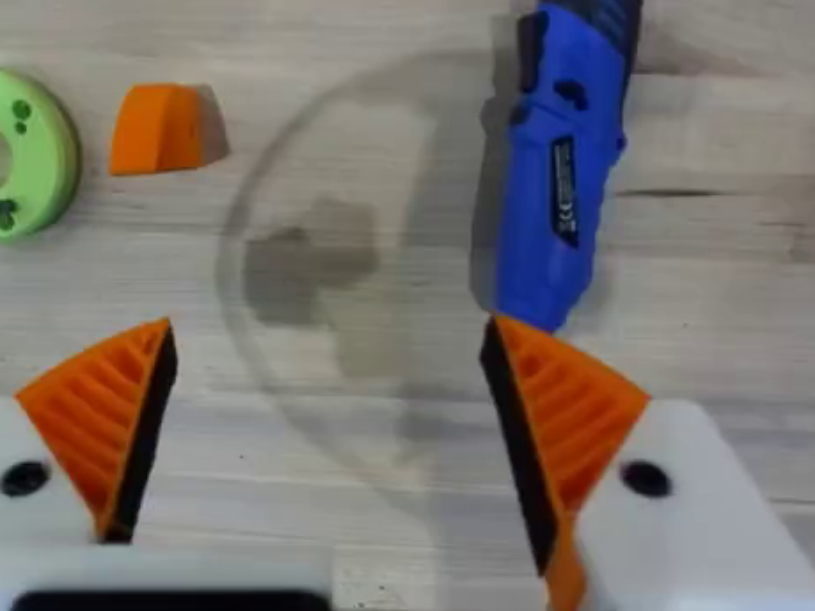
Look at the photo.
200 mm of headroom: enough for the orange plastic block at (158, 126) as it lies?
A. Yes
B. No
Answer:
A
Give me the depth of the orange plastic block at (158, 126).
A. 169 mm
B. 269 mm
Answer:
B
